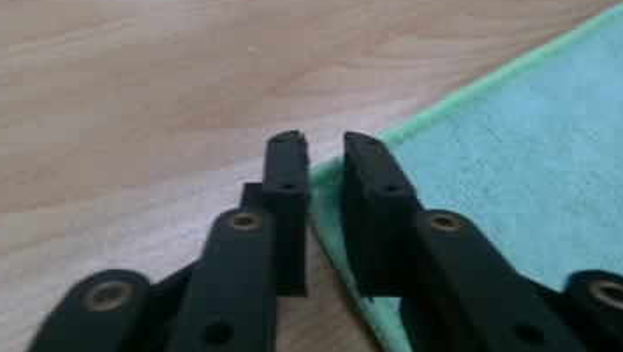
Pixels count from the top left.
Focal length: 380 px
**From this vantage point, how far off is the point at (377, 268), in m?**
0.081

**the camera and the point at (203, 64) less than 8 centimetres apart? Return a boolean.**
false

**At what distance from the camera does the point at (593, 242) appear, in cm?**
11.3

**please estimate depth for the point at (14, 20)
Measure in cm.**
11.6

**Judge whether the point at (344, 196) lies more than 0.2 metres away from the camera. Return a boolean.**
false

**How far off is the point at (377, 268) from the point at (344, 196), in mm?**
23

